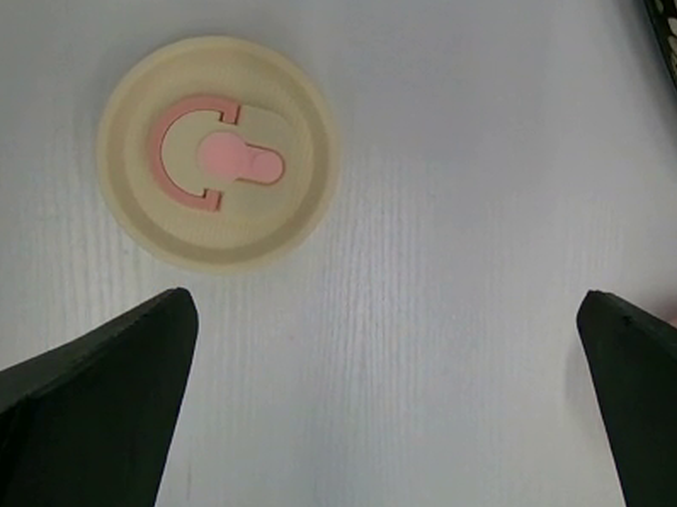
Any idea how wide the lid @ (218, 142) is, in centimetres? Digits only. 11.3
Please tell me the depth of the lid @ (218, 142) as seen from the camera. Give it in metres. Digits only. 0.320
